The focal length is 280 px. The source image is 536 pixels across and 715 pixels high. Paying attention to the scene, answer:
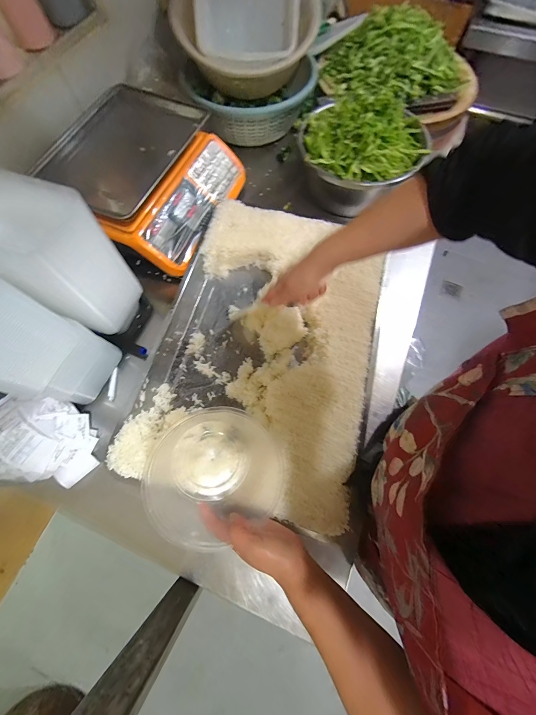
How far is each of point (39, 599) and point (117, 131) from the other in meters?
1.66

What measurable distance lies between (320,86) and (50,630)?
6.733 feet

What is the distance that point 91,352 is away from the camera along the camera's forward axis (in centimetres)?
46.8

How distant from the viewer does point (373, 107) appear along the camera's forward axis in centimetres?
54.2

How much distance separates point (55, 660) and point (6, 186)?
1.58 metres

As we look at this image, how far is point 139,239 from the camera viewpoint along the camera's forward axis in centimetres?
53.4

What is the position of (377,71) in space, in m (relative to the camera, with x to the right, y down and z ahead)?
(0.273, -0.716, 0.699)

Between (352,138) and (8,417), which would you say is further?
(352,138)

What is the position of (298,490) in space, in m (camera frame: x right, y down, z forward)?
(0.046, 0.201, 0.421)

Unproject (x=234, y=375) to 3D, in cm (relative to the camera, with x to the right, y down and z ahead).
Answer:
(-6.4, 3.5, 53.4)

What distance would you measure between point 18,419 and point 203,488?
1.000 ft

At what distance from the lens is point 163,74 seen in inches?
27.98

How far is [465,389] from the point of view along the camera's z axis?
0.22 m

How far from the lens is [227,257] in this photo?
585 mm

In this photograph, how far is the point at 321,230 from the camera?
0.58m

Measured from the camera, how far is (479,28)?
1.04m

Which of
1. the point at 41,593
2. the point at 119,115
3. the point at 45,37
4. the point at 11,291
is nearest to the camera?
the point at 11,291

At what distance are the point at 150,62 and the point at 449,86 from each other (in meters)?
0.75

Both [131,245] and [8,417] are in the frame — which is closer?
[8,417]

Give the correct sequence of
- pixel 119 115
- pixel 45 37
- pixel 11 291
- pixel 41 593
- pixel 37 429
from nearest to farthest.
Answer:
1. pixel 11 291
2. pixel 37 429
3. pixel 45 37
4. pixel 119 115
5. pixel 41 593

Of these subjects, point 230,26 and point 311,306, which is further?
point 230,26

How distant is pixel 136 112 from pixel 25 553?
6.213ft

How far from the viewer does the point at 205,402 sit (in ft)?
1.71
